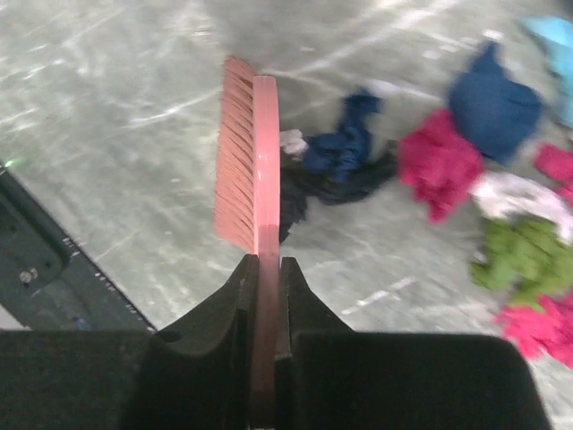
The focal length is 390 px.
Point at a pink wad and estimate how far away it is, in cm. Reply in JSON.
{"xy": [440, 159], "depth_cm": 20.2}
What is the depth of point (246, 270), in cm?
12.3
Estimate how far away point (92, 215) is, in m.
0.31
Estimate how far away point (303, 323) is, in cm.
8.2
